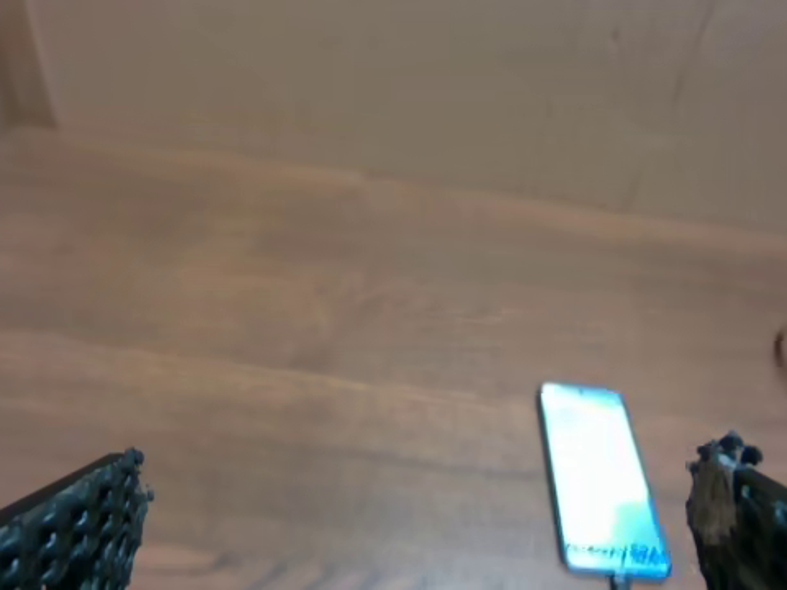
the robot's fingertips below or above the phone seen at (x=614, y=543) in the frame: above
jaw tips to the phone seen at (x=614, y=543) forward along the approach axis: 19.2 centimeters
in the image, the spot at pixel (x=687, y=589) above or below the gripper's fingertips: below
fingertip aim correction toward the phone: 15.4 centimeters to the right; 25.3 centimeters down
